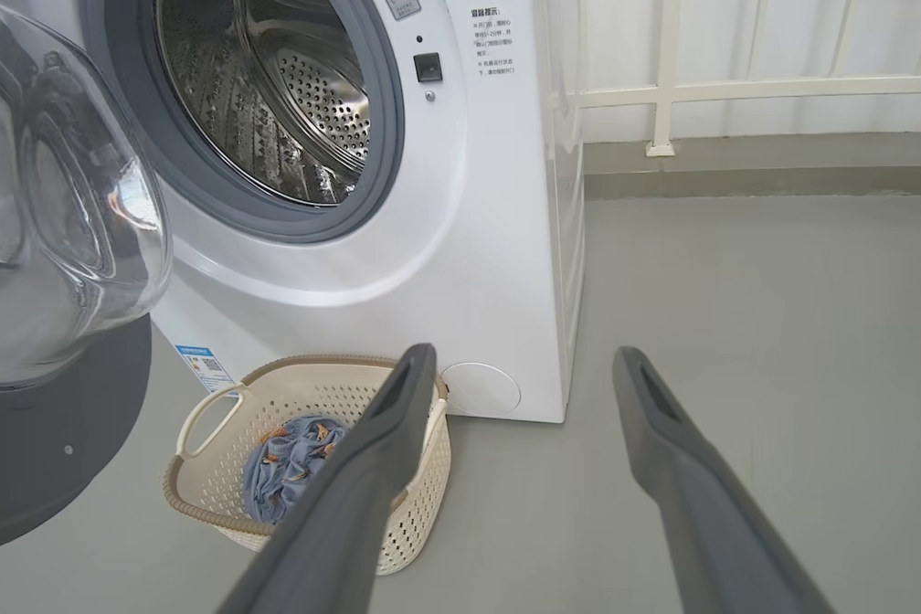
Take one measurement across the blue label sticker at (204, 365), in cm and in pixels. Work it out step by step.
Physical size: about 8.1 cm
Endpoints: (190, 346), (222, 388)
Size in the image = sqrt((222 - 190)^2 + (388 - 346)^2) = 53 px
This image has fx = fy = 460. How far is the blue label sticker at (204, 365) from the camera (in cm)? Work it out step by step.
Depth = focal length * physical size / size in the image = 460 * 8.1 / 53 = 70.3 cm
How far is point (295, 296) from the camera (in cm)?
54.1
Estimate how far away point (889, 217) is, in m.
0.927
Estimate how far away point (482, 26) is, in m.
0.321
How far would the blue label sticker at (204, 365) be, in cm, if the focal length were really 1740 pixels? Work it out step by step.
Depth = focal length * physical size / size in the image = 1740 * 8.1 / 53 = 265.9 cm
